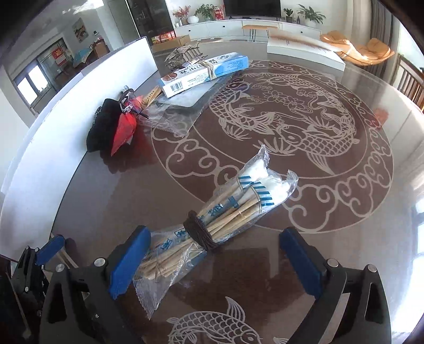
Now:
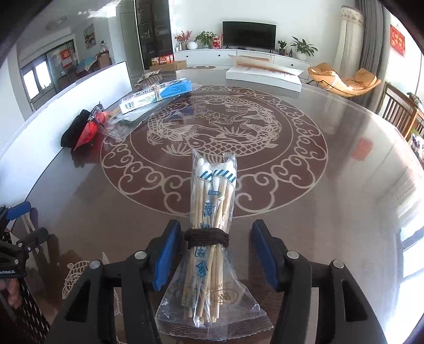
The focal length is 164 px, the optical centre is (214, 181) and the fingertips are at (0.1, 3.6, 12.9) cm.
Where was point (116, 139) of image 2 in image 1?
[173, 132]
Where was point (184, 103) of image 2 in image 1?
[243, 82]
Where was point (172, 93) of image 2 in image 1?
[228, 70]
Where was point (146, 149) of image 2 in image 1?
[233, 147]
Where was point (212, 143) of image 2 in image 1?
[308, 138]
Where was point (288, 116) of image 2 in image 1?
[351, 103]
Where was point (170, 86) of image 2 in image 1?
[226, 62]
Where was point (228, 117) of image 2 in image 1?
[305, 103]
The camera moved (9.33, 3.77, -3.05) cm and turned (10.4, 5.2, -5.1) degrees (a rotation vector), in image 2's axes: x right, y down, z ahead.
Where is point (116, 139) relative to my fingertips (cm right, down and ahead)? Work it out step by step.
Same point in image 1: (173, 132)
Lens distortion: too large to triangulate
Estimated depth ≈ 22.1 cm
Right of the camera ≈ -15.7 cm
Down from the camera ≈ -6.8 cm
From the fingertips = (right, down, depth) − fingertips = (-15.7, -6.8, 22.1) − (0.1, 3.6, 12.9) = (-15.8, -10.4, 9.2) cm
Between the fingers? no
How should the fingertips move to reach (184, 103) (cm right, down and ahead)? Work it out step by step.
Same point in image 1: (243, 82)
Lens distortion: too large to triangulate
Estimated depth ≈ 28.1 cm
Right of the camera ≈ -5.7 cm
Down from the camera ≈ -14.8 cm
From the fingertips = (right, down, depth) − fingertips = (-5.7, -14.8, 28.1) − (0.1, 3.6, 12.9) = (-5.8, -18.4, 15.2) cm
Between the fingers? no
